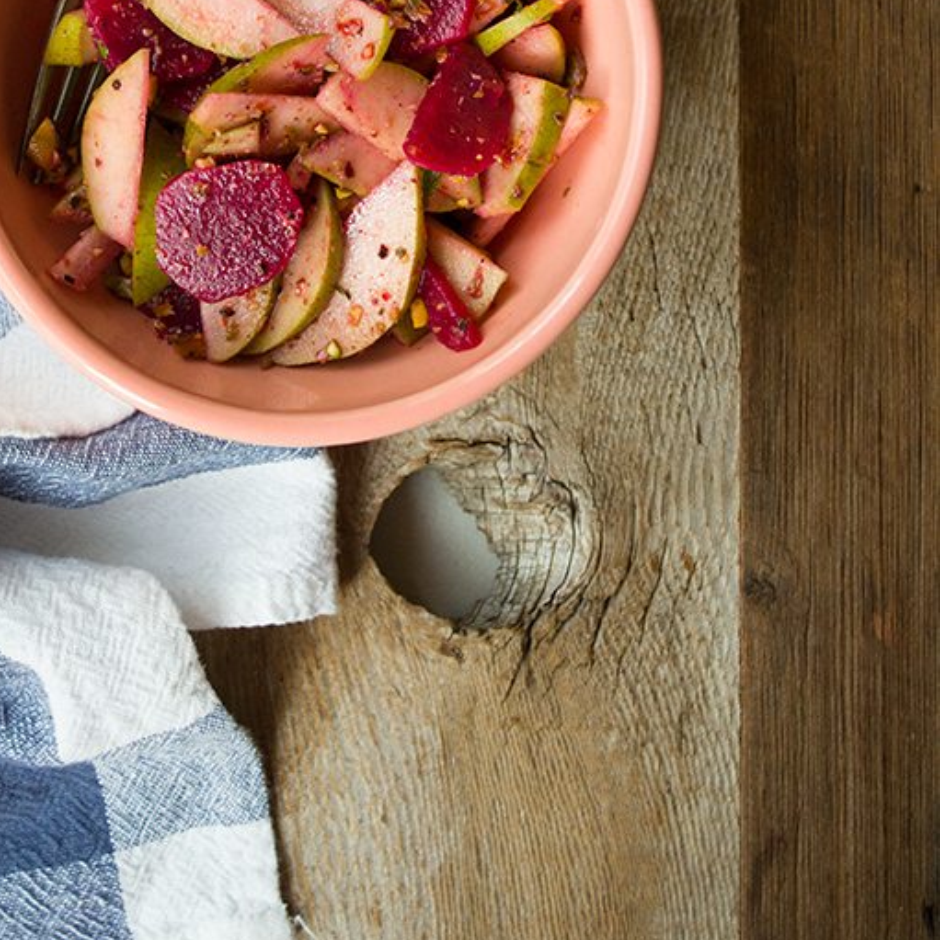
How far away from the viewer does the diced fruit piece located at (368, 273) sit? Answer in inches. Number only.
17.6

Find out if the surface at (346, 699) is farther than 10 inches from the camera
yes

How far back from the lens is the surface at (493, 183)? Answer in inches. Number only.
17.7

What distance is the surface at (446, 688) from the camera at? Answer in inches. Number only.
20.3

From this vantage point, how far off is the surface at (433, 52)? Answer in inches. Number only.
17.6

